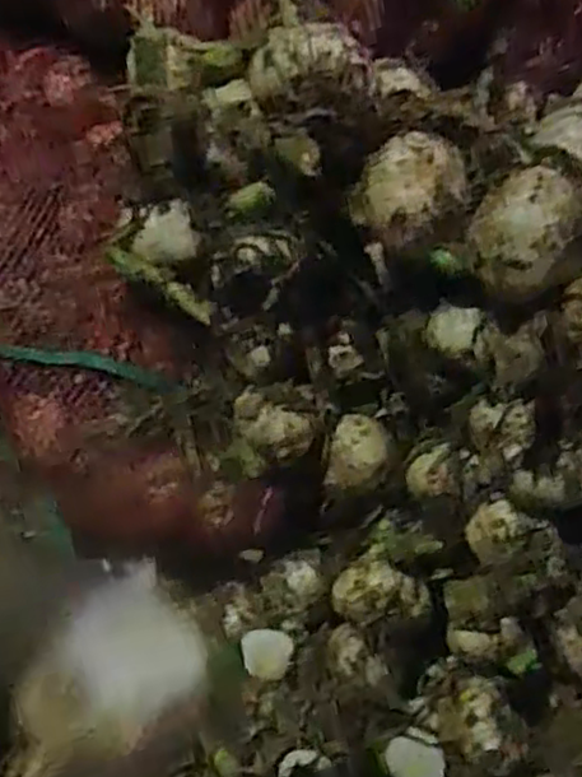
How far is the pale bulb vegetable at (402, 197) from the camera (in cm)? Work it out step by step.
Edges: (349, 196), (470, 196)
True size ≈ 6.0 cm
Apparent size = 470 - 349 = 121 px
Focal length ≈ 830 px
Depth = focal length × true size / apparent size = 830 × 6.0 / 121 = 41.2 cm
